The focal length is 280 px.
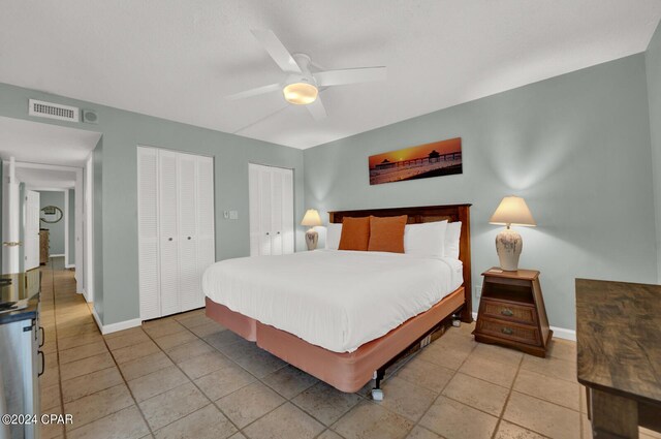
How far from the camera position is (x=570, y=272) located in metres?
2.66

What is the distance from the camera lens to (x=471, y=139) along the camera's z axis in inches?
128

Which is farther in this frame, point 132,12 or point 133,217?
point 133,217

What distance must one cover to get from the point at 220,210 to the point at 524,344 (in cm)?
390

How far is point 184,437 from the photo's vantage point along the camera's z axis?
5.10 feet

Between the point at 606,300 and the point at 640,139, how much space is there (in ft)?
6.70

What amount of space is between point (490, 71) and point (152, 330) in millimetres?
4374

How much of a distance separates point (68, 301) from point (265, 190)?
3.53m

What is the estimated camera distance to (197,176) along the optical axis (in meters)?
3.92

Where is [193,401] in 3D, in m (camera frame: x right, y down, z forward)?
(-0.91, 1.21, 1.87)

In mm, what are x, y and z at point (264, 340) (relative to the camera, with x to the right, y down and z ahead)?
(-499, 919, 2143)

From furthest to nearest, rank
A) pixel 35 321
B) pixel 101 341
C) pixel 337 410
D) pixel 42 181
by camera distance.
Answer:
pixel 42 181, pixel 101 341, pixel 337 410, pixel 35 321

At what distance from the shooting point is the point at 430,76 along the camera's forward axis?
2672mm

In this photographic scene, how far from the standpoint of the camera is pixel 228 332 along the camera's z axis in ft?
9.89

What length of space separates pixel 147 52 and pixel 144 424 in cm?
262

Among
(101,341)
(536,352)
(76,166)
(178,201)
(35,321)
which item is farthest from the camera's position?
(76,166)

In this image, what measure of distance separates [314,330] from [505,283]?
77.3 inches

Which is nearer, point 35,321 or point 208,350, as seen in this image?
point 35,321

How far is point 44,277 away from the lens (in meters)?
6.25

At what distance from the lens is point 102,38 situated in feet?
6.70

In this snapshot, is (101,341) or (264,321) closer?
(264,321)

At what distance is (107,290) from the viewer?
314 centimetres

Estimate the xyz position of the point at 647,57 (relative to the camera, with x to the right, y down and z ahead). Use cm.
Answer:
(259, -133, 230)
